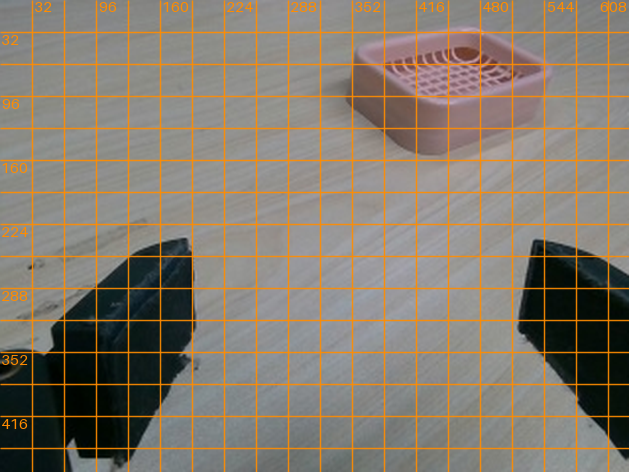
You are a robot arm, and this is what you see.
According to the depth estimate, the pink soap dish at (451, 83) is 28.9cm from the camera.
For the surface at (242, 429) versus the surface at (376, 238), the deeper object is the surface at (376, 238).
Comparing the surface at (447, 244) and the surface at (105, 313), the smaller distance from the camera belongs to the surface at (105, 313).
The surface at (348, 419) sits 14.8cm from the camera.
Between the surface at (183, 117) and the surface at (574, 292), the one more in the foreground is the surface at (574, 292).
